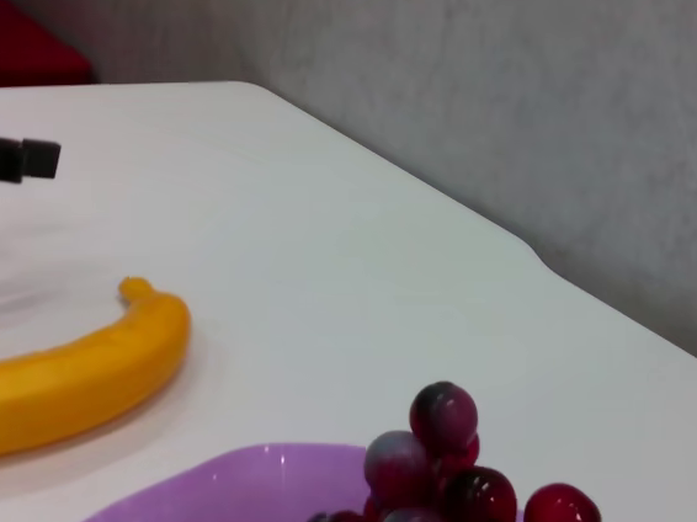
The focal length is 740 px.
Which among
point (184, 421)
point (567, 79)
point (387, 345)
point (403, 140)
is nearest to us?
point (184, 421)

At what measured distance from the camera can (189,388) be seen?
37.8 centimetres

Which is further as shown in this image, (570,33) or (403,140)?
(403,140)

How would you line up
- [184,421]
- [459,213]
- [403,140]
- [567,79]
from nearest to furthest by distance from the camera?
[184,421] → [567,79] → [459,213] → [403,140]

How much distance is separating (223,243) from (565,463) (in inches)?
10.40

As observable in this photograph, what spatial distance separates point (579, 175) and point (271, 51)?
398mm

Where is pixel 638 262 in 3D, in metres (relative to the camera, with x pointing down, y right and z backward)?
(0.001, 0.226, -0.584)

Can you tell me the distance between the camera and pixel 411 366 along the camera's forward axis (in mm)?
441

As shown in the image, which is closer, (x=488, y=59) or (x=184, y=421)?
(x=184, y=421)

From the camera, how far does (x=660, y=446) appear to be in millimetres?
430

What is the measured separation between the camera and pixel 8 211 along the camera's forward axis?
0.49 meters

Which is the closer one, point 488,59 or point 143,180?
point 143,180

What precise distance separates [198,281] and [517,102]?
32.3cm

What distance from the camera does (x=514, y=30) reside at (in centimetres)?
61.9

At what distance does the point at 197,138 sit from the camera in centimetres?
67.7

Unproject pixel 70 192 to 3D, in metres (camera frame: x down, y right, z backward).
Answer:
(-0.048, -0.195, -0.529)

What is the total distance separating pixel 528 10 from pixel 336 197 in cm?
21.6

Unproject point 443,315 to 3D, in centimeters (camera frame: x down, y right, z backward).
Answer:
(3.7, 6.4, -50.2)

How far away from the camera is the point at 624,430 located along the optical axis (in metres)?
0.44

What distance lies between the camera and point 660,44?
0.54m

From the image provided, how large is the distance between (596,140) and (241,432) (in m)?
0.38

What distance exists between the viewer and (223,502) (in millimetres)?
265

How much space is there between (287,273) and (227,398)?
0.455 ft
